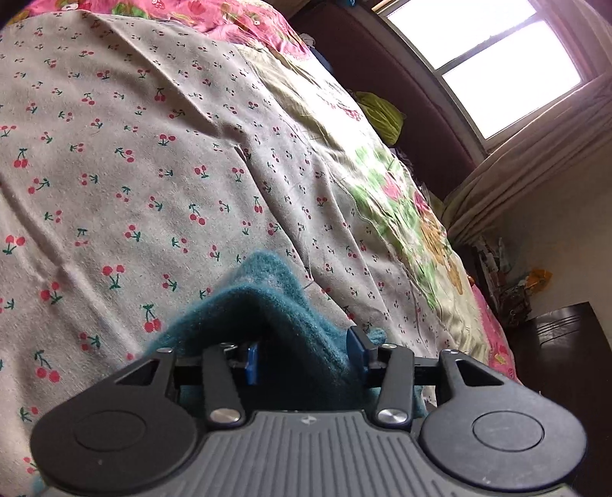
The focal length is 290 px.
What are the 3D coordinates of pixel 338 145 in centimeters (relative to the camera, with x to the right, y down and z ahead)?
(5.6, -22.2, 49.2)

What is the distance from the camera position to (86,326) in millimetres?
117

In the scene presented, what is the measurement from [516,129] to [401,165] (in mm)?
1574

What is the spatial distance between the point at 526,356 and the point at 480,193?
110.6cm

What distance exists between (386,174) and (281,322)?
72.8 cm

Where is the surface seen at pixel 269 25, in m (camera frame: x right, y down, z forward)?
(-0.123, -0.761, 0.659)

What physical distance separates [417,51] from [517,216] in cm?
143.2

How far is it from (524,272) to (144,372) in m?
2.163

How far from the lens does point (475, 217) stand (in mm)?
1664

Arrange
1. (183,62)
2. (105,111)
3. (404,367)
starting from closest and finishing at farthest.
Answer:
1. (404,367)
2. (105,111)
3. (183,62)

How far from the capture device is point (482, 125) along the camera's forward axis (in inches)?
67.91

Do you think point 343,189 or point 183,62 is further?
point 343,189

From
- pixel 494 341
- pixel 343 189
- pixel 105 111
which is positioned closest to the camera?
pixel 105 111

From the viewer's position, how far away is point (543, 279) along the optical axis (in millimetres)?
1379

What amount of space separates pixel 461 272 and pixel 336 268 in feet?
2.565

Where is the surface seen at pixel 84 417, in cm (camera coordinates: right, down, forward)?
(-5.5, 3.8, 4.7)

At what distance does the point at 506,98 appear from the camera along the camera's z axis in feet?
4.972

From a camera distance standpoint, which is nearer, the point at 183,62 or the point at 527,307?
the point at 183,62

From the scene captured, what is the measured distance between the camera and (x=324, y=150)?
455 mm

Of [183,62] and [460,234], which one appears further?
[460,234]

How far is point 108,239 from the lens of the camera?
0.145 metres

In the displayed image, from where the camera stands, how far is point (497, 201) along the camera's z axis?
1.590 metres

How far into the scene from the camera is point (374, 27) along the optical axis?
1459mm
